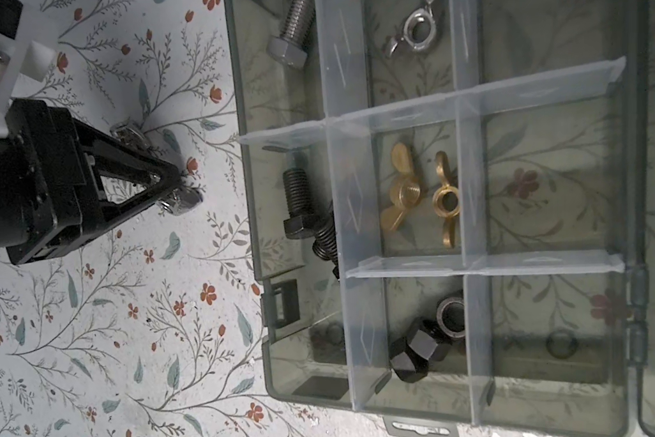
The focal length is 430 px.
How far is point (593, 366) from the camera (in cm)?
23.3
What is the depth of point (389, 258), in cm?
26.4
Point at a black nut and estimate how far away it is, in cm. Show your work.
Pixel: (409, 366)
Opposite edges: (390, 345), (421, 379)
Size in pixels = sqrt((421 - 390)**2 + (379 - 345)**2) = 46 px
True size ~ 2.6 cm
Distance = focal length * true size / size in pixels = 430 * 2.6 / 46 = 24.3 cm
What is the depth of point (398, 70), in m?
0.253
